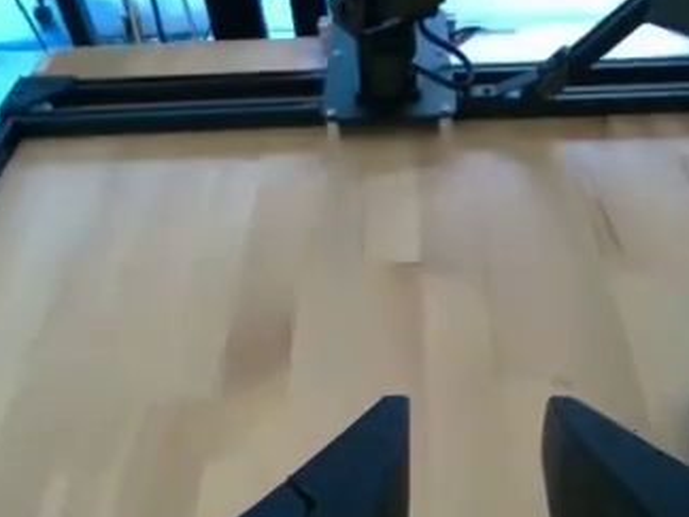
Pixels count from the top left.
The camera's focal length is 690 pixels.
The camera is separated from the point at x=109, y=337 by 0.509 metres.
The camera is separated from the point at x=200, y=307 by 0.523 metres.
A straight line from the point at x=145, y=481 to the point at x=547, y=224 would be 0.359 metres long.
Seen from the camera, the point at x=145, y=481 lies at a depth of 0.420 metres.
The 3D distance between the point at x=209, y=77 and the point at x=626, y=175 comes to 0.421 metres.
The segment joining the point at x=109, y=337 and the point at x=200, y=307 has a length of 0.067 metres.
